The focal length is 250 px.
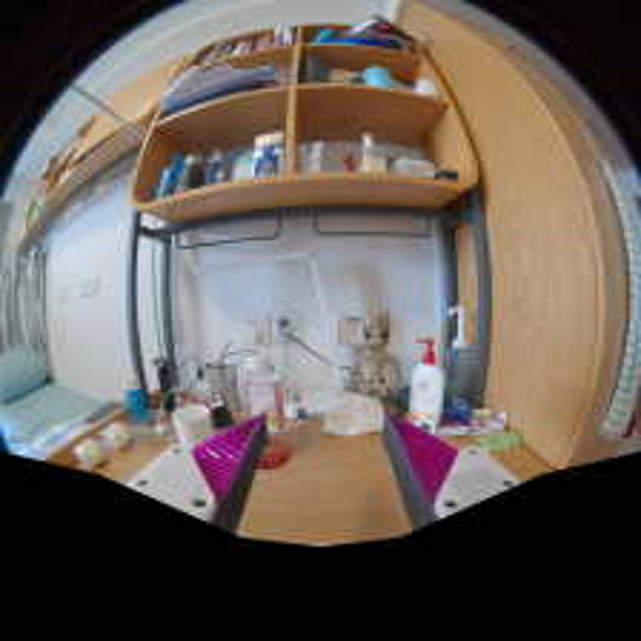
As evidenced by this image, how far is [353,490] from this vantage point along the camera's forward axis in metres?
0.31

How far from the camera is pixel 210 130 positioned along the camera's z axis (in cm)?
49.2

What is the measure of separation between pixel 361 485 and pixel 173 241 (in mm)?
815

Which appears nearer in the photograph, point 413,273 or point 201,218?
point 201,218

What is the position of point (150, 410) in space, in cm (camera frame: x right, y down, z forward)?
(-44.5, 23.6, 50.4)

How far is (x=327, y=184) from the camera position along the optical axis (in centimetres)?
42.7

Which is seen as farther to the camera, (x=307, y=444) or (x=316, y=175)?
(x=307, y=444)

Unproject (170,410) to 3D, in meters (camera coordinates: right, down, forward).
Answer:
(-0.385, 0.232, 0.522)

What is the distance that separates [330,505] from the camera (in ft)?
0.92

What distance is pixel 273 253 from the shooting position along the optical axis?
26.65 inches

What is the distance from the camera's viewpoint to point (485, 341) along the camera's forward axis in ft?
1.57

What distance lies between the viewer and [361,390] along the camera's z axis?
0.59m

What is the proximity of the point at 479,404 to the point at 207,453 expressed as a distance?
0.61 m

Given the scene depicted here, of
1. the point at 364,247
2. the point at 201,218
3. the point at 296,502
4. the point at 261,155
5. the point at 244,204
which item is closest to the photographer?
the point at 296,502

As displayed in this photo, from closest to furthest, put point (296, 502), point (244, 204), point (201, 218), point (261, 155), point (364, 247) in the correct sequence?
point (296, 502) → point (261, 155) → point (244, 204) → point (201, 218) → point (364, 247)

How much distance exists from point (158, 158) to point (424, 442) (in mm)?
798

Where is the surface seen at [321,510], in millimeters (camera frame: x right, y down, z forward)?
(1, 262, 268)

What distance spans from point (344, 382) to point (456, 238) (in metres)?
0.51

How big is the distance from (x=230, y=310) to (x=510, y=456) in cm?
76.7

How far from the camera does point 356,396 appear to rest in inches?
20.19

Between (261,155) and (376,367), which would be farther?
(376,367)

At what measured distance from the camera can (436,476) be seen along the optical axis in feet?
0.26

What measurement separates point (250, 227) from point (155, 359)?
1.458 feet
